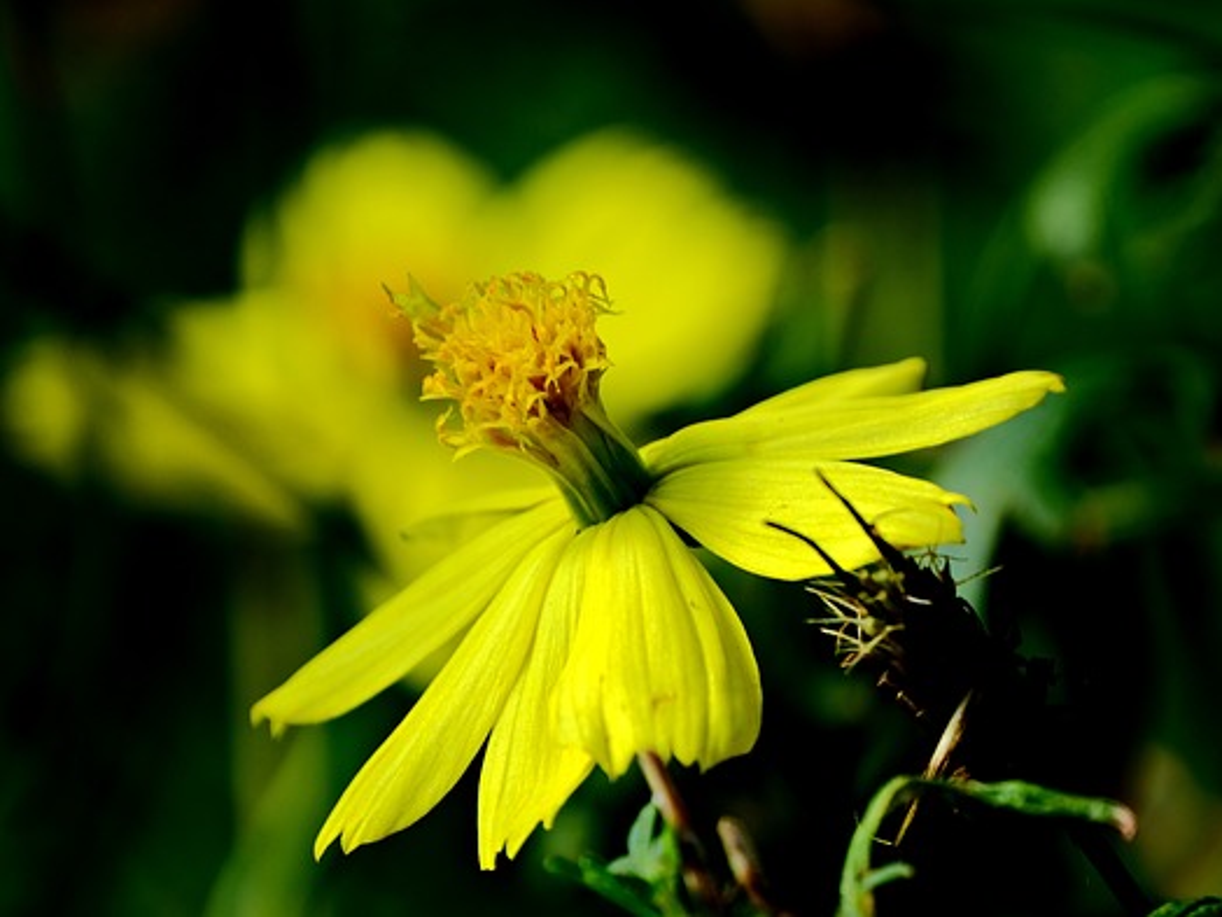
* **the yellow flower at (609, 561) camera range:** 0.152m
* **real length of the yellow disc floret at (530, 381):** 0.018m
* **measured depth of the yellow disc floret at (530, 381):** 0.168m
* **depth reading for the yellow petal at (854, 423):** 0.155m
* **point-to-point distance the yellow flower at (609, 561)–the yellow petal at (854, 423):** 0.015m
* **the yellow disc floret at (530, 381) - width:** 0.012m
